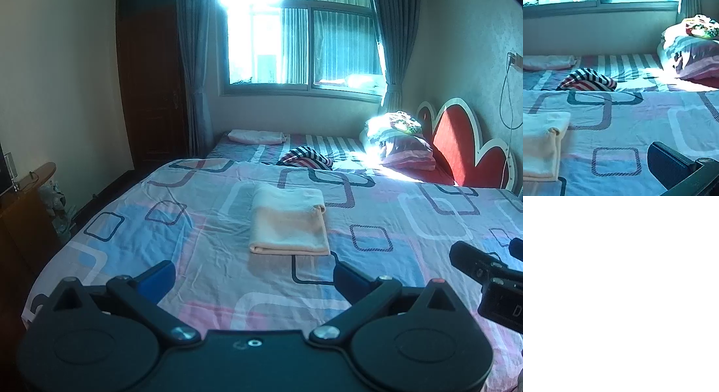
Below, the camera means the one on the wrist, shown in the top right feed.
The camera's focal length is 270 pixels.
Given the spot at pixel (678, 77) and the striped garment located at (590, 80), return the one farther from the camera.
The spot at pixel (678, 77).
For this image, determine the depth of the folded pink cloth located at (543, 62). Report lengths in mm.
2120 millimeters.
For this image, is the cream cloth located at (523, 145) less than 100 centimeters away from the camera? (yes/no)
Yes.
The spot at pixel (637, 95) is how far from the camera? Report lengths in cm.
91.6 centimeters.
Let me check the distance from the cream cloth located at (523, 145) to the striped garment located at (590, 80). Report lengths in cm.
83.6 centimeters.
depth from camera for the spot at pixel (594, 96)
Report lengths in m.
0.917 meters.
